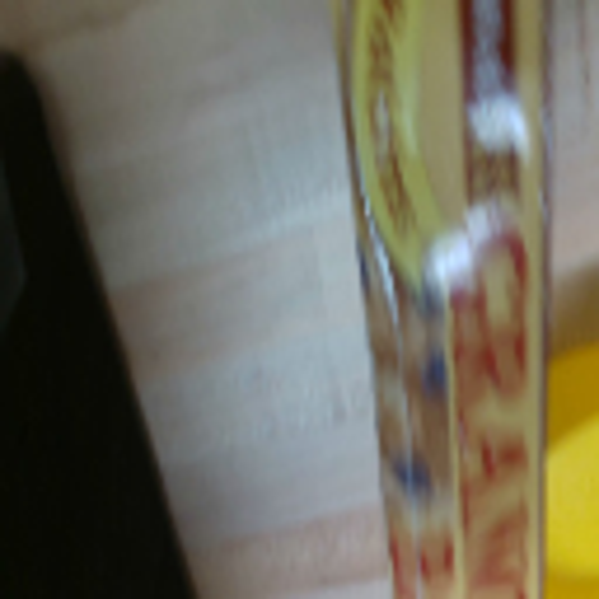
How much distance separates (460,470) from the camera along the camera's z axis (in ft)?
0.444

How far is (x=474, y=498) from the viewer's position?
0.456 ft

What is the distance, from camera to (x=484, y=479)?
0.449 feet

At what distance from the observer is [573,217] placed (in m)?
0.245

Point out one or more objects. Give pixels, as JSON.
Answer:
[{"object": "bar", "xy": [456, 306]}, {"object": "caddy wall", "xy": [58, 376]}]

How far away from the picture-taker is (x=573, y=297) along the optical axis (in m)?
0.258

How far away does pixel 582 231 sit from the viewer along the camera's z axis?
0.811 ft

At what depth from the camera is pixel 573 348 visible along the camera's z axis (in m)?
0.267
